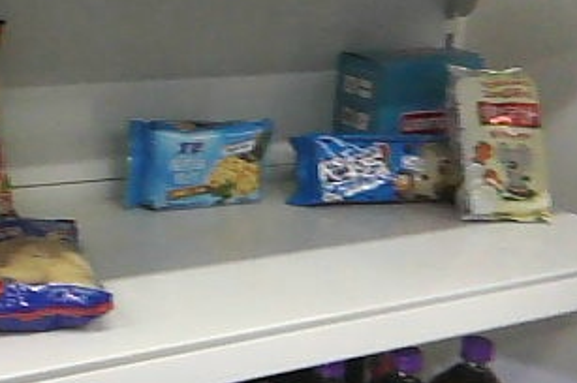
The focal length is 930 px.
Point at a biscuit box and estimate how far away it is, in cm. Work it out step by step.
Location: (393, 89)
Opposite edges: (406, 134), (409, 50)
Size in pixels = sqrt((409 - 406)^2 + (134 - 50)^2) = 84 px
Real size ≈ 9.2 cm
Depth = focal length * real size / size in pixels = 930 * 9.2 / 84 = 101.9 cm
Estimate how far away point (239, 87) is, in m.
1.02
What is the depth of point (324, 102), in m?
1.07
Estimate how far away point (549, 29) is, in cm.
119.0
